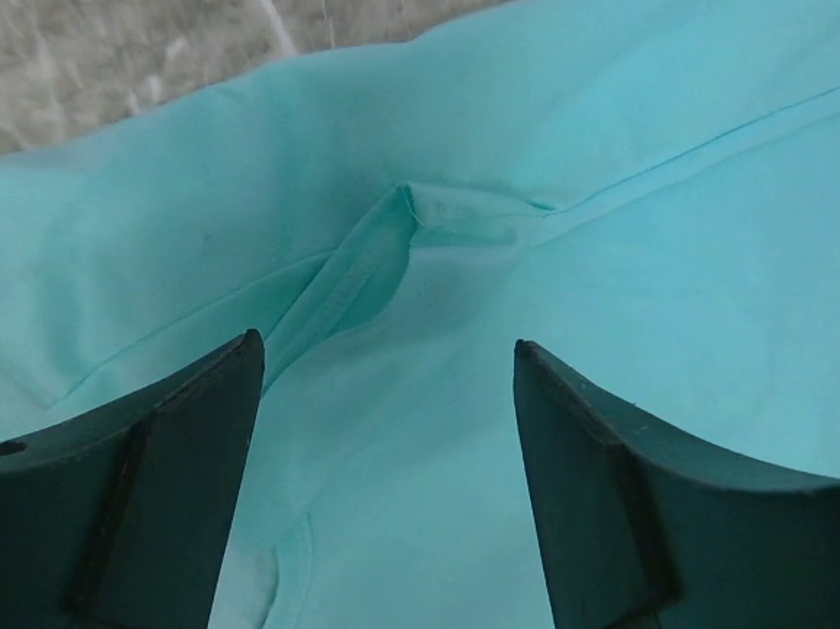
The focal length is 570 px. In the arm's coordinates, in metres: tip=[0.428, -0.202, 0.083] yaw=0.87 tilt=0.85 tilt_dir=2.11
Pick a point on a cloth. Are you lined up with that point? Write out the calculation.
Cloth: at (617, 171)
Going straight down, the gripper lands at: (334, 315)
Gap right in the picture ≈ 0.121 m
Gap up in the picture ≈ 0.058 m
Picture right, in the arm's axes = (cos(yaw), sin(yaw)) = (cos(0.87), sin(0.87)) = (0.645, 0.764)
Picture up, in the arm's axes = (-sin(yaw), cos(yaw)) = (-0.764, 0.645)
Move = gap right × picture right + gap up × picture up = 0.121 × (0.645, 0.764) + 0.058 × (-0.764, 0.645) = (0.034, 0.130) m
Goal = tip + move = (0.428, -0.202) + (0.034, 0.130) = (0.462, -0.072) m
Distance to move = √(0.034² + 0.130²) = 0.134 m
Lined up (within 0.02 m)? 0.134 ≥ 0.02, so no
